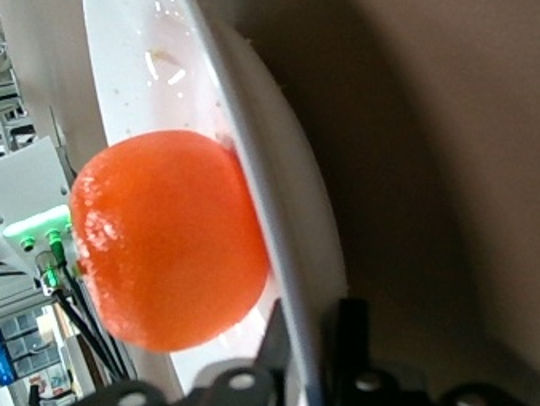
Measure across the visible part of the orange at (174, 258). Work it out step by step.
Actual size ≈ 6.6 cm
Endpoints: (139, 136), (198, 342)
Apparent size = √((198 - 139)² + (342 - 136)²) = 214 px
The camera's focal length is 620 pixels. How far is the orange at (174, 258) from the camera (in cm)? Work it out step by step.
Distance = focal length · actual size / apparent size = 620 · 6.6 / 214 = 19.1 cm
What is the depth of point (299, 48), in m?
0.172
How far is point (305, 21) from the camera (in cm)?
16.5
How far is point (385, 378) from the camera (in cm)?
11.7
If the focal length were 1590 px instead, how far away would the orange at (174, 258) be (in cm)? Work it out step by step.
Distance = focal length · actual size / apparent size = 1590 · 6.6 / 214 = 49.0 cm
